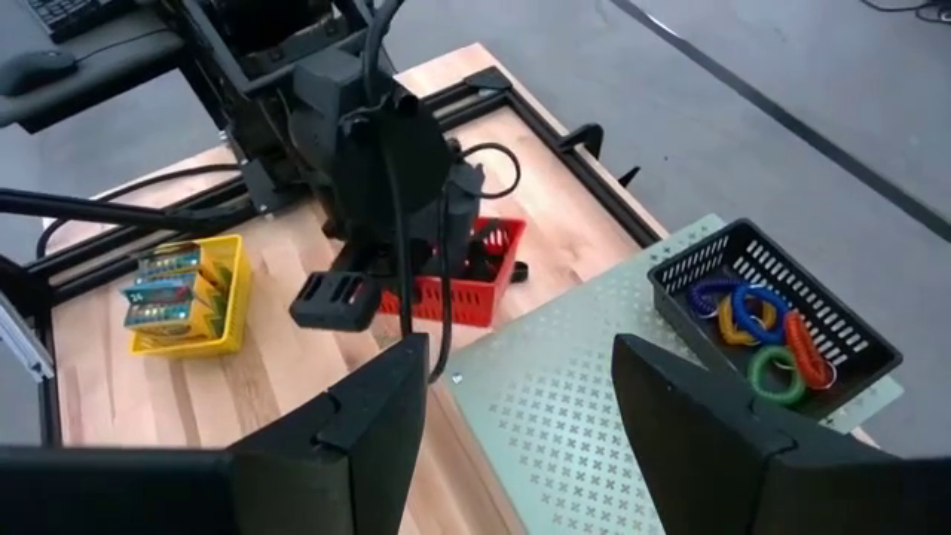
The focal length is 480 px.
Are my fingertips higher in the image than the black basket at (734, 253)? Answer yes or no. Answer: no
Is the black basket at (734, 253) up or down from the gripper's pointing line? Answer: down
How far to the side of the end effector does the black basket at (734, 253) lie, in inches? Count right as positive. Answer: +8.8
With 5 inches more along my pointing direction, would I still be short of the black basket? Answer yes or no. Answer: yes
